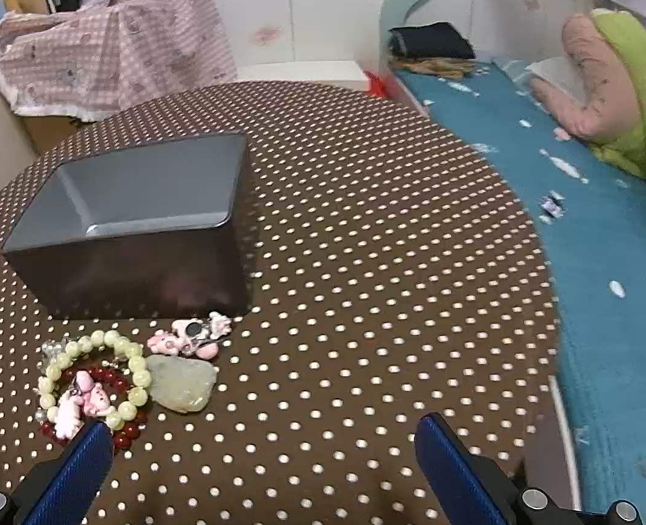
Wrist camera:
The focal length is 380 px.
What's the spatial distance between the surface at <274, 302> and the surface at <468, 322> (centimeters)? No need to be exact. It comes to 12 centimeters.
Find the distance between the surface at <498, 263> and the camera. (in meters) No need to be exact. I'd say 0.25 meters.
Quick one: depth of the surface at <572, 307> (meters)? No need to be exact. About 0.59 meters from the camera.
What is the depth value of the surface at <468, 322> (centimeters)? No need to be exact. It's 21 centimeters away.
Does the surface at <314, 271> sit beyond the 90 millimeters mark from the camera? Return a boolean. true
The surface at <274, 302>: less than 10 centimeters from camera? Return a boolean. false
